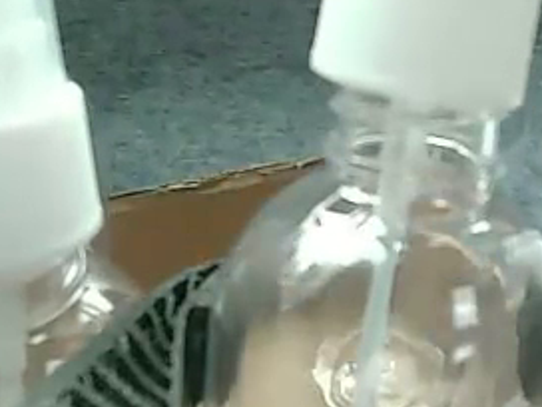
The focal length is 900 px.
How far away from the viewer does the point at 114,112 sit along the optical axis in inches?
12.87

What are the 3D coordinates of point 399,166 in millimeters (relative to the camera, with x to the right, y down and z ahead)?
(14, -4, 96)

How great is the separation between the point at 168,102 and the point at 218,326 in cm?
23.1

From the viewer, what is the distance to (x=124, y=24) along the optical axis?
37.6 cm

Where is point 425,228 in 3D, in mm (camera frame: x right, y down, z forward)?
(17, 3, 97)

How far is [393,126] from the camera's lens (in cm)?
9.5

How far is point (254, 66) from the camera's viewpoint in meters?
0.358

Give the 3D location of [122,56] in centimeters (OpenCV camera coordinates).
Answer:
(-5.8, -5.8, 35.7)

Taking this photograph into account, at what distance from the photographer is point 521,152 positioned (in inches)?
12.81

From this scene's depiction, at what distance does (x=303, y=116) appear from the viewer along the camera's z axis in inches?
13.13

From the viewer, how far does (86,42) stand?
1.191 ft

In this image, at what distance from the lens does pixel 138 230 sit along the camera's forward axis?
233 millimetres

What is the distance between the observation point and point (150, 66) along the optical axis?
1.154 ft
